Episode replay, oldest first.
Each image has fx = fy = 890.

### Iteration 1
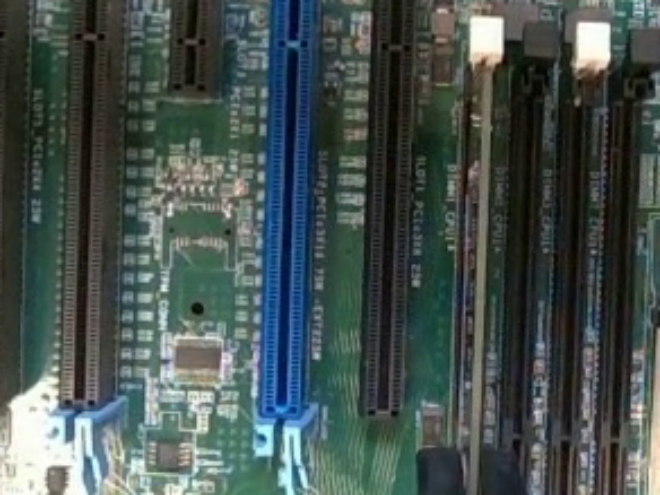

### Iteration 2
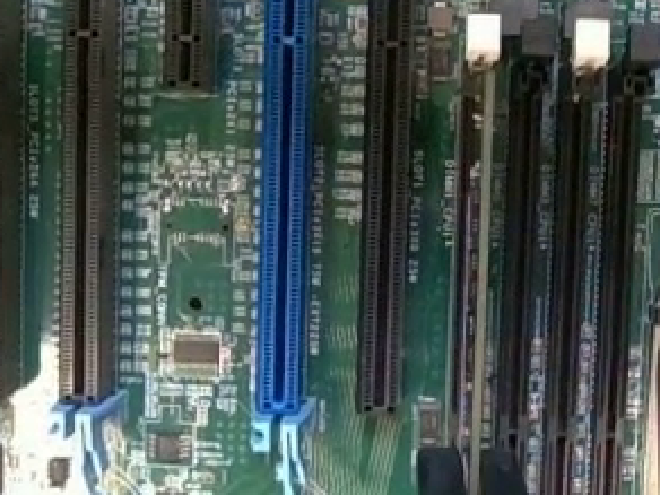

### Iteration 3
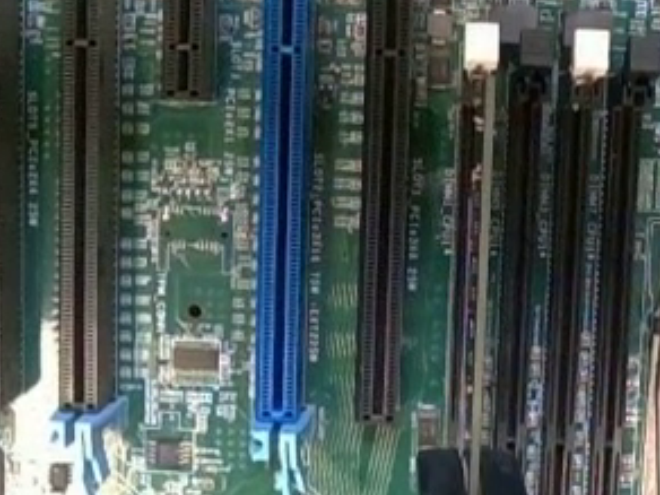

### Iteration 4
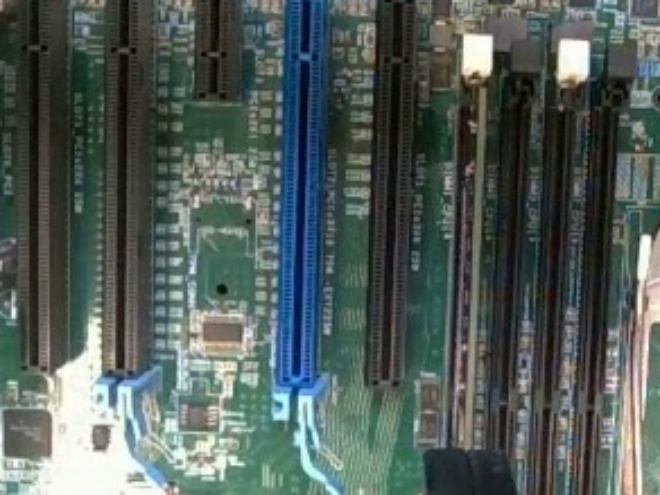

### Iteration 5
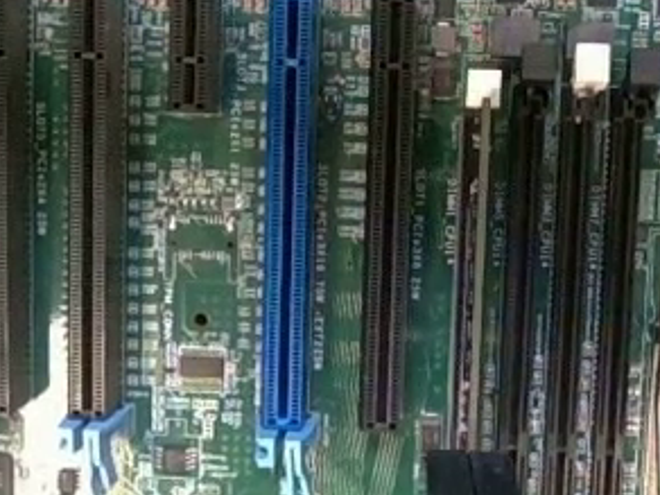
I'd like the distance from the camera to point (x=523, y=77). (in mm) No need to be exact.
The depth is 167 millimetres.
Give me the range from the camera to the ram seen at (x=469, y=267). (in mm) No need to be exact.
188 millimetres.
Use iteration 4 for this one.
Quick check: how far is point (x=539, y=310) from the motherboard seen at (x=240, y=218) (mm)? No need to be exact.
I get 74 millimetres.
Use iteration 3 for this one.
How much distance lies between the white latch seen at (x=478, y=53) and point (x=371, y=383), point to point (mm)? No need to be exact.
Straight line: 70 millimetres.
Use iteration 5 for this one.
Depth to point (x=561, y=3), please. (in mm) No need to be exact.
Its depth is about 180 millimetres.
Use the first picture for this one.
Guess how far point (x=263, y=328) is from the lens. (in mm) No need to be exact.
The camera is 184 millimetres from point (x=263, y=328).
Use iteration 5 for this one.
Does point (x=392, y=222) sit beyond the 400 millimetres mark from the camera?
no
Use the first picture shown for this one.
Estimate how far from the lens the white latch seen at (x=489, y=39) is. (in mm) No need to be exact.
About 167 millimetres.
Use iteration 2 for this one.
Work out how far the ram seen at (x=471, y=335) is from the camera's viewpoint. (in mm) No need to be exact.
Looks like 189 millimetres.
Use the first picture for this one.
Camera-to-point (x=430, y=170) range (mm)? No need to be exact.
Close to 188 millimetres.
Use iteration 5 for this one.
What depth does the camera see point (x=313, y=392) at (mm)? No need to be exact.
Approximately 196 millimetres.
